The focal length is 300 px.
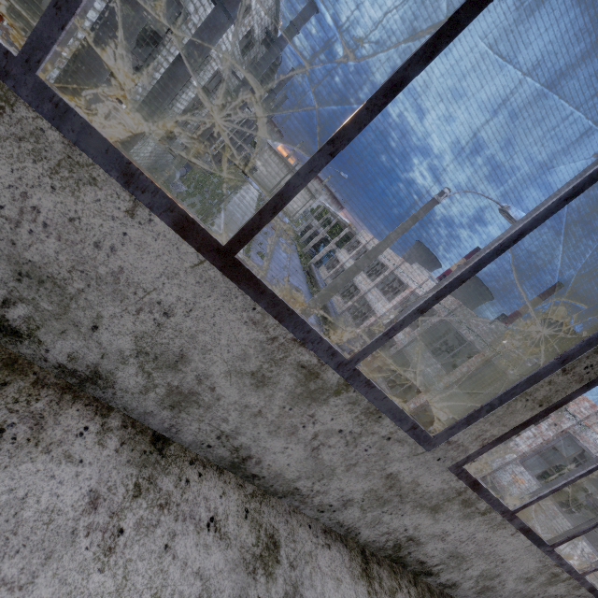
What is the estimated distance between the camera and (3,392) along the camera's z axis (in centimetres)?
104

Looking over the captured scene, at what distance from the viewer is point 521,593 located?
2.55 meters

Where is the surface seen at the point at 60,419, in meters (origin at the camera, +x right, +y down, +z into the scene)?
(-0.89, 0.45, 1.12)

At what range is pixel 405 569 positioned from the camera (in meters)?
2.18

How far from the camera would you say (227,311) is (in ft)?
3.81

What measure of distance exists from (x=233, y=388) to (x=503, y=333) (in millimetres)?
24582

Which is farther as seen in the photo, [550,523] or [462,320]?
[462,320]

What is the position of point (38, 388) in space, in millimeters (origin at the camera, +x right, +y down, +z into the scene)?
(-985, 338, 1132)

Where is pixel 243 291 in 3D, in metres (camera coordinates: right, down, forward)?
(-0.21, -0.03, 1.13)

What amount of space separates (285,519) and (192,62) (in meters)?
11.7

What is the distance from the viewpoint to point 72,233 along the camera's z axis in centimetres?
99

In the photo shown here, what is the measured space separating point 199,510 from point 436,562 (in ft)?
6.41

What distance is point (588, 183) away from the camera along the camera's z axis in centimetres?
108

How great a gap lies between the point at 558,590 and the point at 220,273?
3.94 meters

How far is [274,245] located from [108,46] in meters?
28.1

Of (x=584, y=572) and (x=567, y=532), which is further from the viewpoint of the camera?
(x=584, y=572)

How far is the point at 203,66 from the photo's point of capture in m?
13.7

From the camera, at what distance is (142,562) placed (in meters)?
1.02

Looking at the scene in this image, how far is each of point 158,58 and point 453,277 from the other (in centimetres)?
1298

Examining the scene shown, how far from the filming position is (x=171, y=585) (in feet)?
3.40

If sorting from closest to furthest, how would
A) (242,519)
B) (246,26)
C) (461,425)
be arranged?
(242,519) → (461,425) → (246,26)

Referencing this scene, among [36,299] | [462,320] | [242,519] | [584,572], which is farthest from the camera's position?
[462,320]
